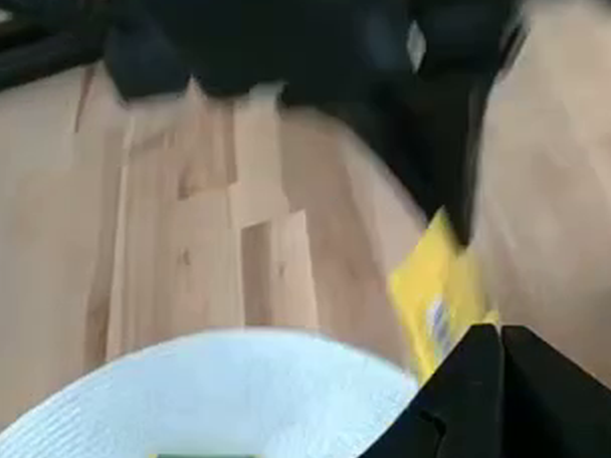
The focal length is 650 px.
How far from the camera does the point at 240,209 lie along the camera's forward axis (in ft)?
1.45

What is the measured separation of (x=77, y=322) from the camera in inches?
17.25

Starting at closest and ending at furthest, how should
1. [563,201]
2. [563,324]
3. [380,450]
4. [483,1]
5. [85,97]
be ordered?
[380,450] < [483,1] < [563,324] < [563,201] < [85,97]

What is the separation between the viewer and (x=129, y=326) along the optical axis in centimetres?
42.2

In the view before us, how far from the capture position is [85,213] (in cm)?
49.4

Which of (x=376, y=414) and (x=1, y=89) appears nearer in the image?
(x=376, y=414)

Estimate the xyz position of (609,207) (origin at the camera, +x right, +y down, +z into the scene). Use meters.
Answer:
(0.171, -0.012, 0.343)

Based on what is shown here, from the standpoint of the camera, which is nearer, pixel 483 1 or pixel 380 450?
pixel 380 450

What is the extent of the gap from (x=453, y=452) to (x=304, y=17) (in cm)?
10.0

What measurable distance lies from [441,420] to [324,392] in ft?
0.93

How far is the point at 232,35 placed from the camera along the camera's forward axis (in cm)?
14.4

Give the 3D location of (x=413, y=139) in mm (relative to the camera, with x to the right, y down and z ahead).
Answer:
(35, -29, 208)

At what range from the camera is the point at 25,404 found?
0.42 metres

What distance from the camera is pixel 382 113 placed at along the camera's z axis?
203 millimetres

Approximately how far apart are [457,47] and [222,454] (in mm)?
251

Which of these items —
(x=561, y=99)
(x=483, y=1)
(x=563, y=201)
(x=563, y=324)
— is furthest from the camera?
(x=561, y=99)

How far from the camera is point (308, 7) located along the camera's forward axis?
0.13 m

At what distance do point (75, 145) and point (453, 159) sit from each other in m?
0.40

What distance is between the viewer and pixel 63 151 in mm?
543

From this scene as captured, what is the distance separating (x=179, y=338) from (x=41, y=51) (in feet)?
1.06

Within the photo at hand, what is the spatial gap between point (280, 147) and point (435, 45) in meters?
0.28

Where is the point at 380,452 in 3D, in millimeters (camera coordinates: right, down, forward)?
(7, 22, 63)

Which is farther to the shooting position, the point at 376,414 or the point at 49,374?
the point at 49,374
